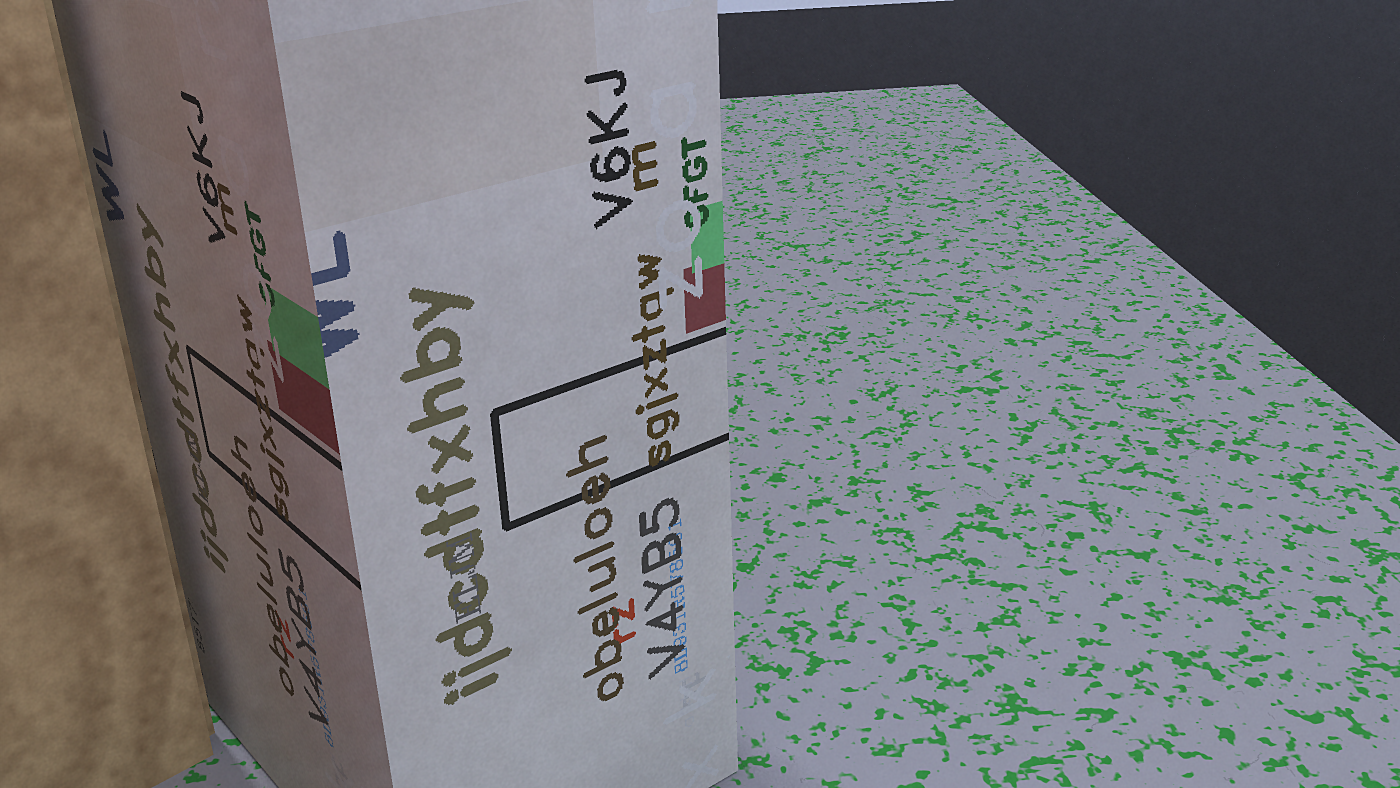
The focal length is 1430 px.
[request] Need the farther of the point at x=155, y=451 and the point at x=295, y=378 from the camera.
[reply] point at x=155, y=451
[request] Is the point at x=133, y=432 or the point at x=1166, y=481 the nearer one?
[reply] point at x=133, y=432
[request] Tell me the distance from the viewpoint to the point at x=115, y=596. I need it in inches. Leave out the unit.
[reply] 9.9
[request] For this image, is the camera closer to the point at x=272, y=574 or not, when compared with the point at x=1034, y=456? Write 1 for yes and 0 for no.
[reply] 1
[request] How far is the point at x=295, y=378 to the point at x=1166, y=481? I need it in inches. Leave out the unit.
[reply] 9.4
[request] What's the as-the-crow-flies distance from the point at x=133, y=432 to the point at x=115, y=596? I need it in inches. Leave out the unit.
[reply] 1.2
